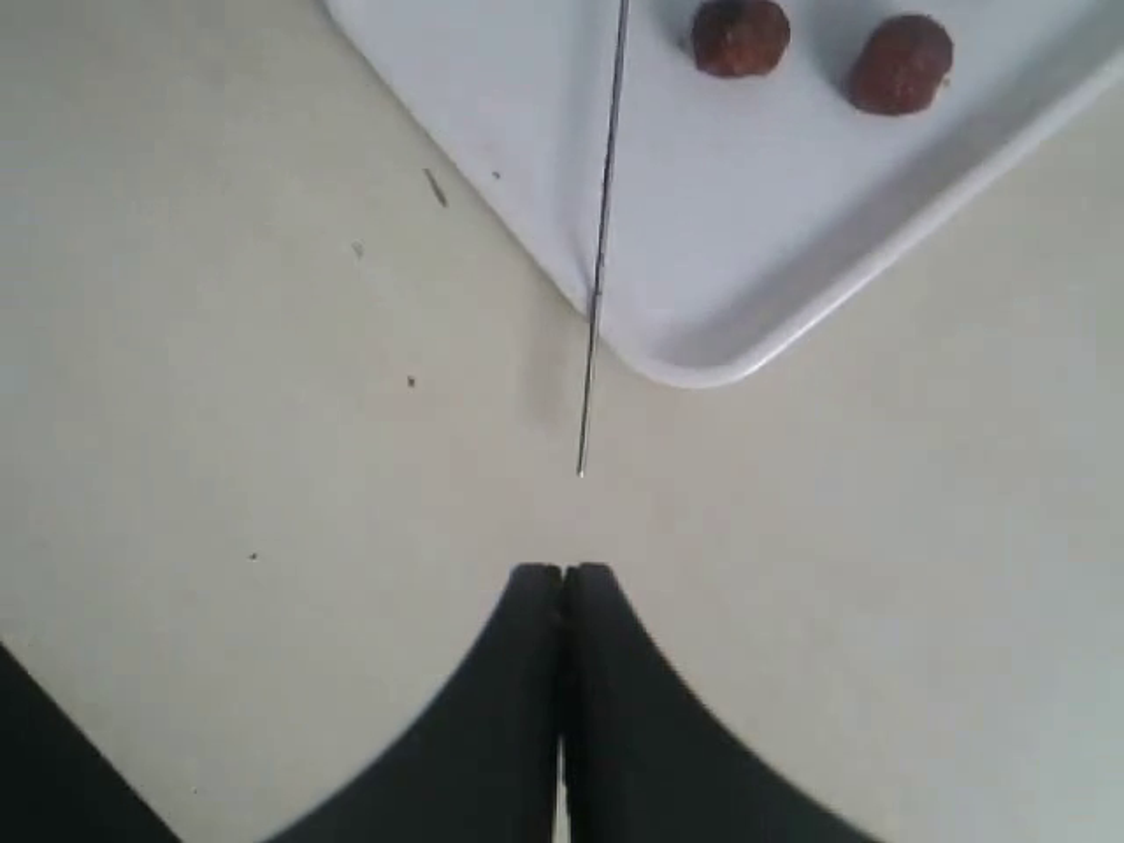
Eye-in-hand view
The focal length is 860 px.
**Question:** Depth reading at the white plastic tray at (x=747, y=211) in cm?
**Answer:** Maybe 26.3 centimeters.

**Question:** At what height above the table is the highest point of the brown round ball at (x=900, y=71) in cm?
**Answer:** It reaches 2.3 centimeters.

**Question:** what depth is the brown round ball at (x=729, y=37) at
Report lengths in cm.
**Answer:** That's 24.2 centimeters.

